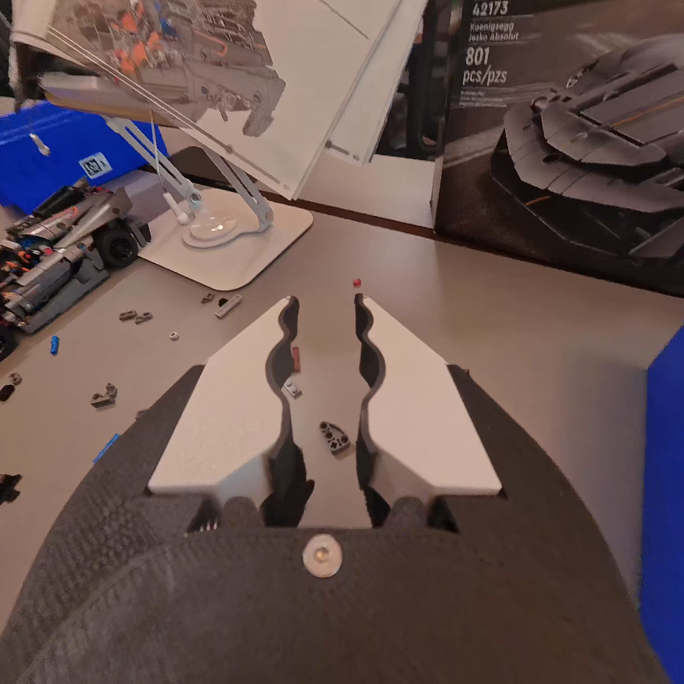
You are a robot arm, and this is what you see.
Prompt: Which one's nearer, the white stand at x=232, y=236 or the surface at x=383, y=78?
Response: the surface at x=383, y=78

Prompt: What's the range from the camera to the partly built grey car at x=35, y=261? Answer in meters. Roughly is fine.
Response: roughly 0.33 metres

Prompt: How much farther than the surface at x=678, y=59 is the surface at x=178, y=201 from the camera? Answer in meters. Roughly is fine.
Response: roughly 0.29 metres

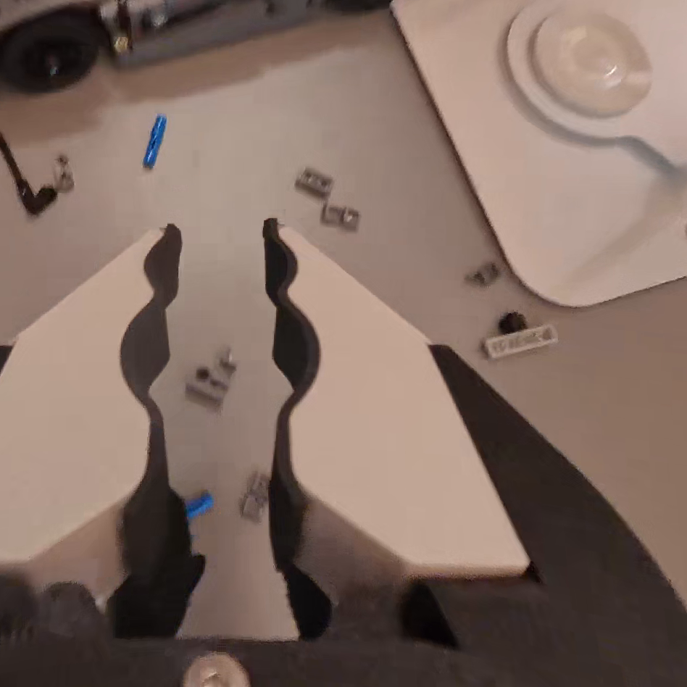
Prompt: Which one's nearer, the surface at x=27, y=89 or the surface at x=268, y=84?
Response: the surface at x=27, y=89

Prompt: What's the range from the camera to the surface at x=233, y=71? Answer in meters. Roughly is fine.
Response: roughly 0.26 metres

